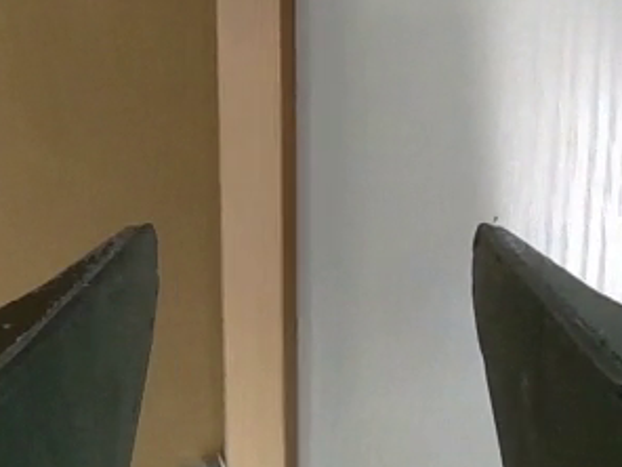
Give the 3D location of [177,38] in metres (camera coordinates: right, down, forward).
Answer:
(-0.033, -0.048, 0.199)

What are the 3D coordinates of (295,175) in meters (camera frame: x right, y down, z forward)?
(-0.004, -0.015, 0.206)

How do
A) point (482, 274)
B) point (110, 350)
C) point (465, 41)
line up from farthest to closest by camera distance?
point (465, 41)
point (482, 274)
point (110, 350)

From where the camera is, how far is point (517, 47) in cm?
19.1

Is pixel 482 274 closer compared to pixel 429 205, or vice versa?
pixel 482 274

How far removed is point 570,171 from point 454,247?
1.30 inches

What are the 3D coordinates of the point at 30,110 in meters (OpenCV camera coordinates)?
(-0.071, -0.032, 0.208)

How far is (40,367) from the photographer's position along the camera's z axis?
9.3cm

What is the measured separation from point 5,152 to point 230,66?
0.210 feet

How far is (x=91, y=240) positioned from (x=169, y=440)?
5.6cm

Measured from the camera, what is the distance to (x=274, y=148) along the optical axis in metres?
0.20

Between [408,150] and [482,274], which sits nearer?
[482,274]

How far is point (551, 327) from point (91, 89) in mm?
141

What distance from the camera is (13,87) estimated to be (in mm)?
208

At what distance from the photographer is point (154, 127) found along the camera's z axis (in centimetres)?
20.5

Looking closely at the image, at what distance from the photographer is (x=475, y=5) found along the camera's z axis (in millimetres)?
190

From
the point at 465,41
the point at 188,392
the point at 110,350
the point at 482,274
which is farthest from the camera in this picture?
the point at 188,392

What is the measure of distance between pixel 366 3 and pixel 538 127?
0.05 meters

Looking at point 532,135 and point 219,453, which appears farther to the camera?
point 219,453

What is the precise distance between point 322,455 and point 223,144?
0.282ft

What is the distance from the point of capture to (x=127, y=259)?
0.13m

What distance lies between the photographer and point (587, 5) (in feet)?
0.61

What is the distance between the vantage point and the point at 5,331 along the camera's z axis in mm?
100
